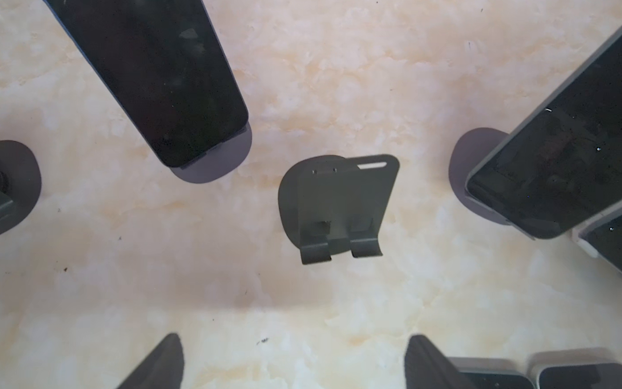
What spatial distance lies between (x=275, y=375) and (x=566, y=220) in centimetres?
22.9

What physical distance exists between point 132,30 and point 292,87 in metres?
0.16

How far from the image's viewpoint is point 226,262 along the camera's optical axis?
0.804ft

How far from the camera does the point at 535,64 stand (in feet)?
1.04

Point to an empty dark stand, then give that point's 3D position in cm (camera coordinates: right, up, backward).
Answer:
(338, 200), at (1.5, -0.3, -17.5)

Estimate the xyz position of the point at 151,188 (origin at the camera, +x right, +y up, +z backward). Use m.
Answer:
(-0.142, 0.005, -0.256)

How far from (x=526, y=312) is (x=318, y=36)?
29.8 cm

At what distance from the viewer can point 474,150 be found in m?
0.28

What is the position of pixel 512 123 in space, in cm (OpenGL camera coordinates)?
(19.2, 6.5, -29.7)

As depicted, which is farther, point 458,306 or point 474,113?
point 474,113

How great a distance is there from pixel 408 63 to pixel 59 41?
0.36 meters

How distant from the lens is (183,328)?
0.23 metres

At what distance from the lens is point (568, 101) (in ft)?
0.59

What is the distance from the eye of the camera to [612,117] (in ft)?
0.57

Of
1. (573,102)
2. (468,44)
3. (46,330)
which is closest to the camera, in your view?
(573,102)

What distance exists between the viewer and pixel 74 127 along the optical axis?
26.4 cm

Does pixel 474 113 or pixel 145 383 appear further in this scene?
pixel 474 113

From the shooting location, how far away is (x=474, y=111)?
297 mm
